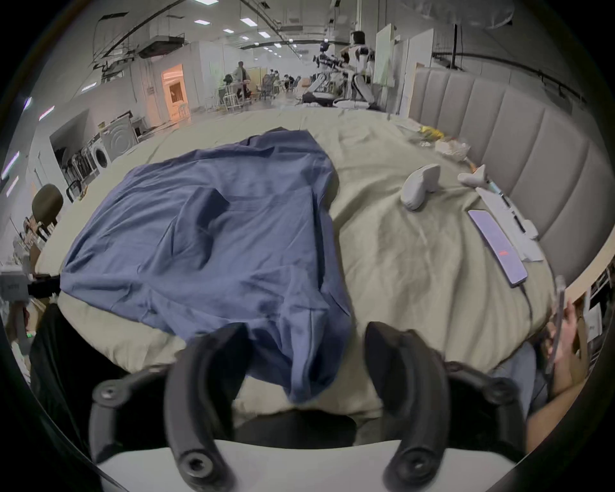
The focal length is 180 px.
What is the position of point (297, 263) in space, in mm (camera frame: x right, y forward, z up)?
(-10, 162, -15)

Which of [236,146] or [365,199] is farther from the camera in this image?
[236,146]

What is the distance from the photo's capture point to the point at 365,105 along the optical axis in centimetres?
203.6

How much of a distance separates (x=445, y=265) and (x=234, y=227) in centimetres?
26.1

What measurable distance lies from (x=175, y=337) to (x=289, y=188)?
0.227m

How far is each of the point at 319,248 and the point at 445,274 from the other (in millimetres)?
150

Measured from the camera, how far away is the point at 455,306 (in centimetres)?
14.4

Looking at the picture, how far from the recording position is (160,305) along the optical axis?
137 mm

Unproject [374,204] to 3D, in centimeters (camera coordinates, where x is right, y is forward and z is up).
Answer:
(9.6, 24.3, 6.0)

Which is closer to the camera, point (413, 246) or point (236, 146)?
point (413, 246)

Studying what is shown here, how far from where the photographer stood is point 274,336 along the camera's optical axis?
11.5 cm

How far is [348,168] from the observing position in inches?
12.27

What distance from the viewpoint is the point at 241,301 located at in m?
0.144

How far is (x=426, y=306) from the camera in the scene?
0.483 feet

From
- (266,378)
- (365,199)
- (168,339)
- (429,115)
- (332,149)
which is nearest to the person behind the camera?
(266,378)

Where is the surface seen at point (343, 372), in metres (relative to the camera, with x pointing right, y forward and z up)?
(0.028, 0.117, -0.097)

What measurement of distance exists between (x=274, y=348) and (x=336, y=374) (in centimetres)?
5.0

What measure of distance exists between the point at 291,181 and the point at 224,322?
20.8cm

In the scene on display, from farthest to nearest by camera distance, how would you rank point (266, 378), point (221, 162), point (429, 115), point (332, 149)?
point (429, 115)
point (332, 149)
point (221, 162)
point (266, 378)

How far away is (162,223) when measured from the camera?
223 mm

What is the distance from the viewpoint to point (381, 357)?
0.081 meters

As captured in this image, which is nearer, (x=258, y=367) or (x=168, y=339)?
(x=258, y=367)

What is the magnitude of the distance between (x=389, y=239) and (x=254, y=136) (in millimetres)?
356
